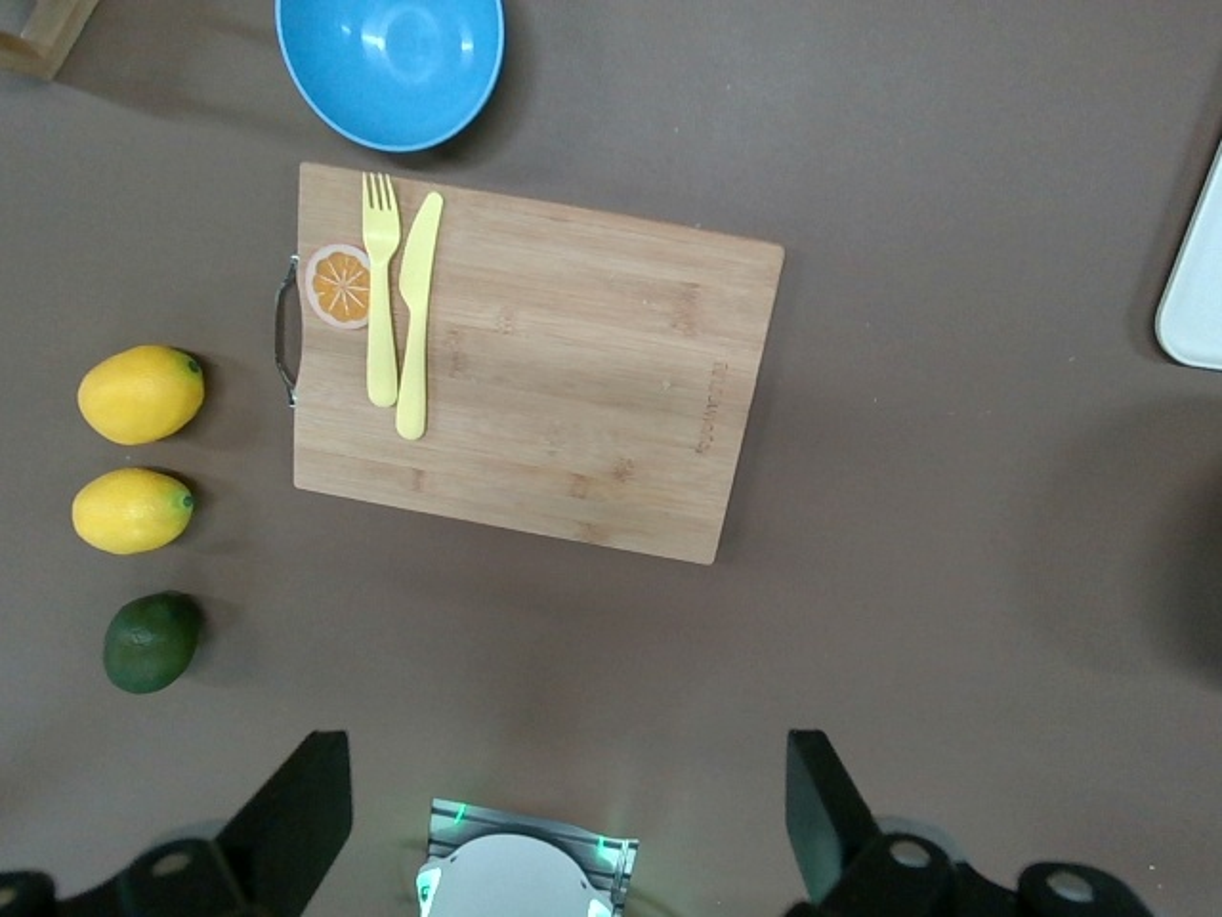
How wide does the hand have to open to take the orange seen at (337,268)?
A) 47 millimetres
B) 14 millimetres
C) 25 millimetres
A) 47 millimetres

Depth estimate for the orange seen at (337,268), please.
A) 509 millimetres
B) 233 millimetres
A) 509 millimetres

